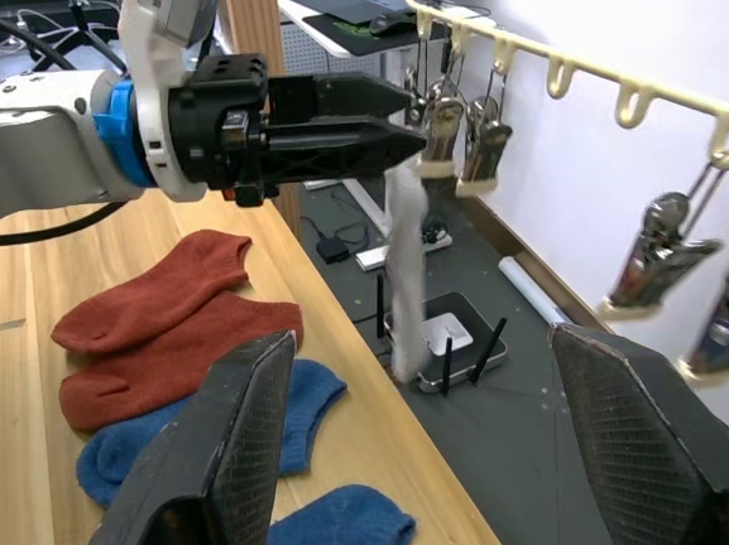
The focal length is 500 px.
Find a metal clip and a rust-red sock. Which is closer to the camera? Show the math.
Metal clip: at (661, 260), depth ≈ 18.6 cm
Rust-red sock: at (149, 304), depth ≈ 42.5 cm
Comparison: 18.6 < 42.5
Answer: metal clip
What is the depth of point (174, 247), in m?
0.484
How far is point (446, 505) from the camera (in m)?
0.325
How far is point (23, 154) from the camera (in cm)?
22.0
